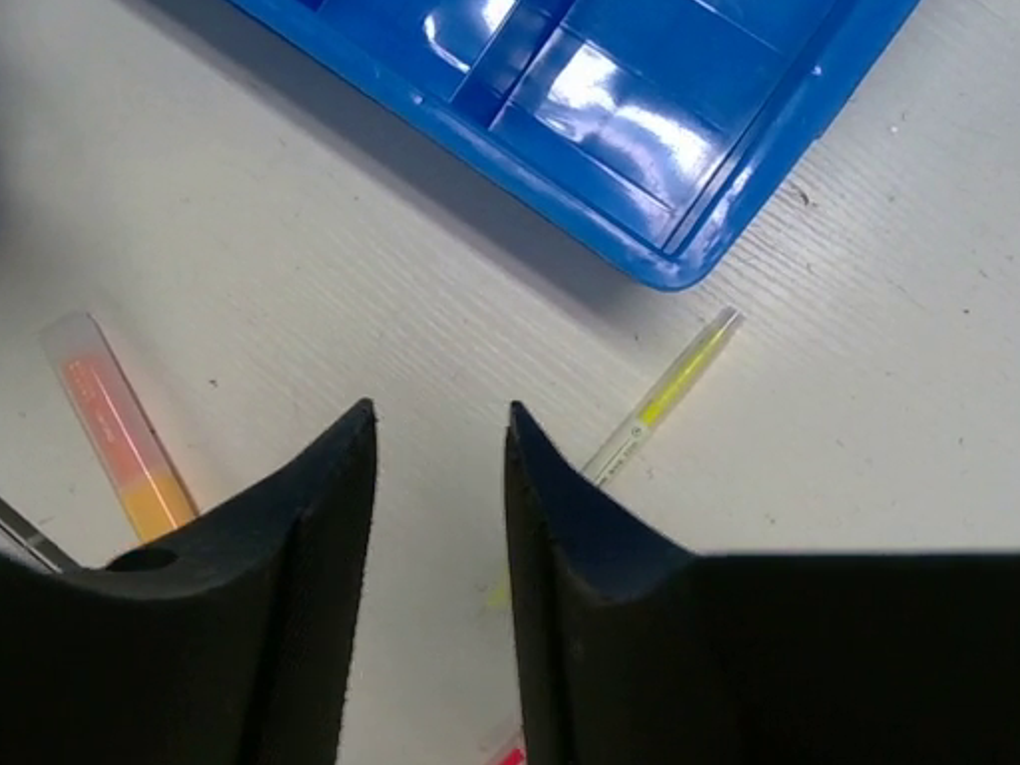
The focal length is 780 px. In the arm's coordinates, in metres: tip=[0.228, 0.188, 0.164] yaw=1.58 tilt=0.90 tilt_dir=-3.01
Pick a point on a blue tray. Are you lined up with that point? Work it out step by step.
Blue tray: at (624, 24)
Spot straight below the gripper: (519, 374)
Offset right in the picture ≈ 0.039 m
Offset up in the picture ≈ 0.129 m
Picture right, in the arm's axes = (cos(yaw), sin(yaw)) = (cos(1.58), sin(1.58)) = (-0.009, 1.000)
Picture up, in the arm's axes = (-sin(yaw), cos(yaw)) = (-1.000, -0.009)
Move = offset right * picture right + offset up * picture up = 0.039 * (-0.009, 1.000) + 0.129 * (-1.000, -0.009) = (-0.129, 0.038) m
Target = tip + move = (0.228, 0.188) + (-0.129, 0.038) = (0.099, 0.226) m
Distance to move = sqrt((-0.129)^2 + 0.038^2) = 0.134 m
Lined up (within 0.02 m)? 0.134 >= 0.02, so no
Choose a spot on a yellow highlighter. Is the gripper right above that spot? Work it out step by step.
Yellow highlighter: at (708, 343)
Spot straight below the gripper: (519, 374)
Offset right in the picture ≈ 0.070 m
Offset up in the picture ≈ 0.012 m
Picture right, in the arm's axes = (cos(yaw), sin(yaw)) = (cos(1.58), sin(1.58)) = (-0.009, 1.000)
Picture up, in the arm's axes = (-sin(yaw), cos(yaw)) = (-1.000, -0.009)
Move = offset right * picture right + offset up * picture up = 0.070 * (-0.009, 1.000) + 0.012 * (-1.000, -0.009) = (-0.013, 0.070) m
Target = tip + move = (0.228, 0.188) + (-0.013, 0.070) = (0.215, 0.258) m
Distance to move = sqrt((-0.013)^2 + 0.070^2) = 0.071 m
Lined up (within 0.02 m)? 0.071 >= 0.02, so no
